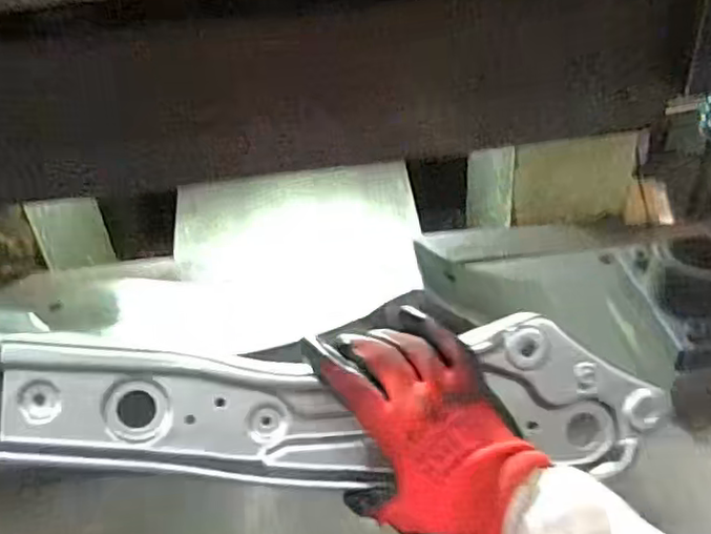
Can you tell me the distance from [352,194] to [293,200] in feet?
0.373

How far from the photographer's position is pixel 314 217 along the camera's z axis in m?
1.283

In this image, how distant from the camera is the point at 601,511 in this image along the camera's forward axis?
0.361 m

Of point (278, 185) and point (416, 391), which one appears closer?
point (416, 391)

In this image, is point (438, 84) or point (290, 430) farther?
point (438, 84)

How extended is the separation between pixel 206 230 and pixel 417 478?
94.6cm

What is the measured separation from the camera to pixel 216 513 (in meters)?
0.589

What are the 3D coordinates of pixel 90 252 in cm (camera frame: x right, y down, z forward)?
(-44.6, -2.4, 115.5)

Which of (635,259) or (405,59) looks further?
(405,59)

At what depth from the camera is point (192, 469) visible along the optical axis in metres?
0.451

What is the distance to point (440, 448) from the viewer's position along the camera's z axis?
391 mm

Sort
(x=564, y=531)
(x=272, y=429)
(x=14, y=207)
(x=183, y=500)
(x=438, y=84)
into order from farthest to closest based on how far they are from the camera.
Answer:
(x=438, y=84) > (x=14, y=207) > (x=183, y=500) > (x=272, y=429) > (x=564, y=531)

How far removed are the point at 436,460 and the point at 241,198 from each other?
1021mm

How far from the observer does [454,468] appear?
0.388 metres

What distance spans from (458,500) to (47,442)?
254mm

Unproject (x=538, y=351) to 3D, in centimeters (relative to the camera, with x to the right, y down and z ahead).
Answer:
(12.3, 5.7, 46.9)

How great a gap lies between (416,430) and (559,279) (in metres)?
0.327

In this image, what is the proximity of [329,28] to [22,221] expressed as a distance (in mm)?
699

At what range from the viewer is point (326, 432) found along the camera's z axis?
1.490 feet

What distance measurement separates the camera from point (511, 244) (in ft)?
3.245

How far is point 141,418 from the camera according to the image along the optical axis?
17.34 inches

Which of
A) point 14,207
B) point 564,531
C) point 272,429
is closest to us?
point 564,531

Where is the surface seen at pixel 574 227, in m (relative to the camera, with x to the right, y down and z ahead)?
(0.321, -0.058, 1.016)
